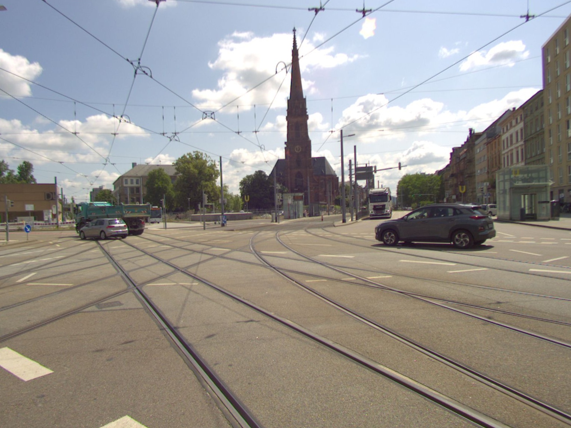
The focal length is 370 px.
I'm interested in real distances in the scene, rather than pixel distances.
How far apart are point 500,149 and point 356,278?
8205cm

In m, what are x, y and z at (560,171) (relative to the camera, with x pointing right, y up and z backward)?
(35.02, 5.33, -50.58)

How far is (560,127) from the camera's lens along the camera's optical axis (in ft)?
165

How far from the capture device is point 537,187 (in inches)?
1219

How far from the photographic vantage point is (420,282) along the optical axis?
26.1 ft

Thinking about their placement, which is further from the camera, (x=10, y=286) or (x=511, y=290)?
(x=10, y=286)

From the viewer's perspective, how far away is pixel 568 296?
21.1 ft

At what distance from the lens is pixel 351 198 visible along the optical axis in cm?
4419

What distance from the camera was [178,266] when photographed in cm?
1174

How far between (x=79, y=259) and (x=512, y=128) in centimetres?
7474

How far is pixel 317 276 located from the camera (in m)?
9.10

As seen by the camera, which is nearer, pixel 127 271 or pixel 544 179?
pixel 127 271

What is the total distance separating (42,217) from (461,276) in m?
71.4

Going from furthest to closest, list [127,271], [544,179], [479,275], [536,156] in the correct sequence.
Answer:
[536,156]
[544,179]
[127,271]
[479,275]

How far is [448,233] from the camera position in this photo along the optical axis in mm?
13461

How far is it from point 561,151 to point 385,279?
54545mm

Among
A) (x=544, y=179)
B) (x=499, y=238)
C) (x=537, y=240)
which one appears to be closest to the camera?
(x=499, y=238)

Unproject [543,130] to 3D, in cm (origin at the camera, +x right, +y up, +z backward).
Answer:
(3707, 1181, -5704)

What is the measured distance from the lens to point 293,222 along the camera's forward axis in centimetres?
6261

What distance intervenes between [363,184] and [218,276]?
36.8 m

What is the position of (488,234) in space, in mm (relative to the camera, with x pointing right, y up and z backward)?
(6717, -645, -13004)

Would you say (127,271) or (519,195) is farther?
(519,195)

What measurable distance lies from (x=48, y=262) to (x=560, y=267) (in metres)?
16.9
